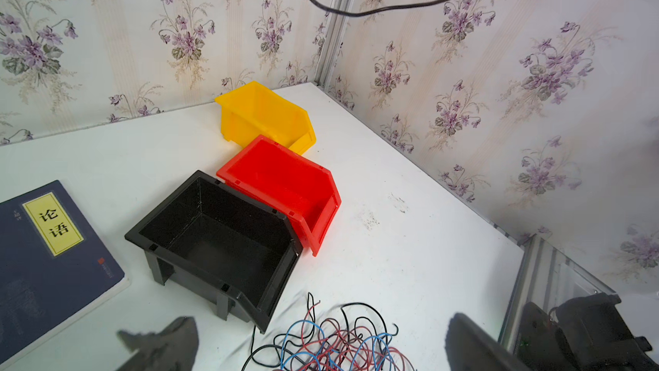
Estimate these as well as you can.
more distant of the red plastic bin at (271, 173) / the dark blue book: the red plastic bin
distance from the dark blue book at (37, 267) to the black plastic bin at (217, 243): 19.1 centimetres
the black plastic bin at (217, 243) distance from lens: 38.3 centimetres
